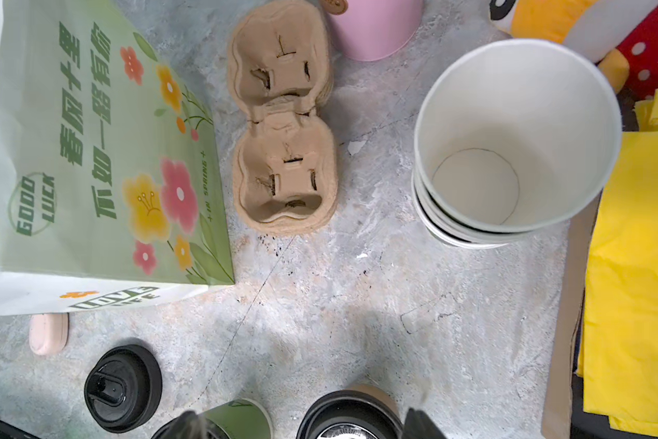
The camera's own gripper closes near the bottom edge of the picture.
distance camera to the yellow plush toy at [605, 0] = 10.4 in
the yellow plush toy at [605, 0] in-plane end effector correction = Right by 9.2 in, up by 4.5 in
